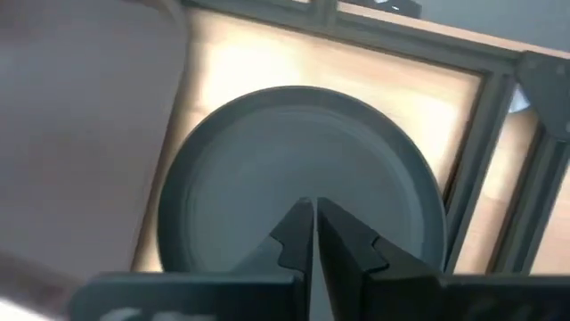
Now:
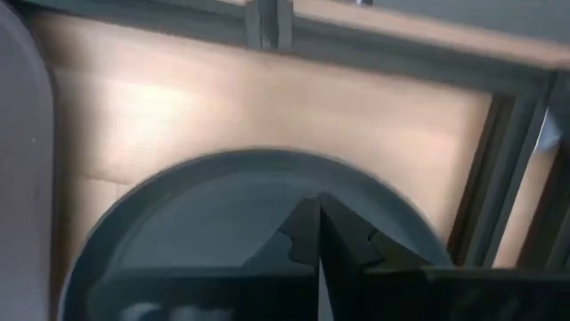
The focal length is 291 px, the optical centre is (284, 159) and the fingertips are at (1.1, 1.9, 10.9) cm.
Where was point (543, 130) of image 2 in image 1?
[515, 99]
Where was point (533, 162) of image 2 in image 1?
[509, 124]
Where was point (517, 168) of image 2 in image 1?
[495, 126]
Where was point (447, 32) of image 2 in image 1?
[444, 28]
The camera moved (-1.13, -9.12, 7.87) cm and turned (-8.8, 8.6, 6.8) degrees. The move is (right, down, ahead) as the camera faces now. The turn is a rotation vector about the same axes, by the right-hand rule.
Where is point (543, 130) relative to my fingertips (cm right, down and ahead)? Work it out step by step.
Match in image 1: (515, 99)
Lens distortion: small
Without the rotation = (515, 99) rotated by (8.8, -8.6, -6.8) degrees = (450, 35)
Disparity in y = 35 − 130 = -95 px
Pixels from centre = 35 − 159 = -124 px
Depth = (focal length × move down − pixels from centre × move ahead) / disparity = (291 × (-9.12) − (-124) × 7.87) / (-95) = (-2653.92 − (-975.88)) / (-95) = -1678.04 / (-95) = 17.7 cm
Right of the camera ≈ 16.0 cm
Down from the camera ≈ -1.7 cm
From the fingertips = (right, down, depth) − fingertips = (16.0, -1.7, 17.7) − (1.1, 1.9, 10.9) = (14.9, -3.6, 6.8) cm
Between the fingers? no
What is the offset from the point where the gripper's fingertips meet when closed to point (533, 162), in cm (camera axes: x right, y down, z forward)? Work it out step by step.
Match in image 1: (509, 124)
Lens distortion: small
Without the rotation = (509, 124) rotated by (8.8, -8.6, -6.8) degrees = (445, 60)
Disparity in y = 60 − 162 = -102 px
Pixels from centre = 60 − 159 = -99 px
Depth = (focal length × move down − pixels from centre × move ahead) / disparity = (291 × (-9.12) − (-99) × 7.87) / (-102) = (-2653.92 − (-779.13)) / (-102) = -1874.79 / (-102) = 18.4 cm
Right of the camera ≈ 16.0 cm
Down from the camera ≈ 0.2 cm
From the fingertips = (right, down, depth) − fingertips = (16.0, 0.2, 18.4) − (1.1, 1.9, 10.9) = (14.9, -1.7, 7.5) cm
Between the fingers? no
